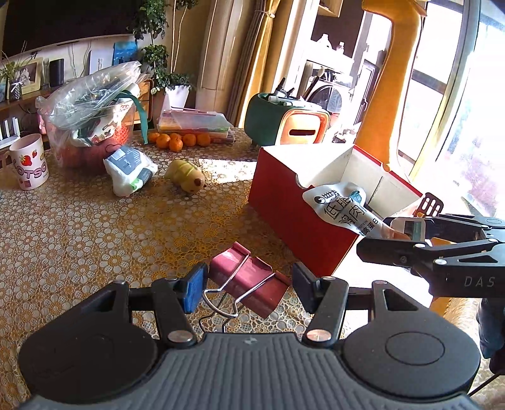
Wider than 0.84 inches? I mean the yellow toy near <186, 175>. Return JSON.
=> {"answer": true}
distance the yellow toy near <186, 175> and the plastic bag near <79, 100>
Report lengths in inches. Return JSON.
=> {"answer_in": 10.6}
Not the pixel distance, the real one: how far is the tissue pack near <129, 169> from the packet near <344, 208>? Report lengths in inches. Return JSON.
=> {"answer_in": 13.3}
which is deeper the packet near <344, 208> or the pink binder clip near <246, 279>
Return JSON.
=> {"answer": "packet"}
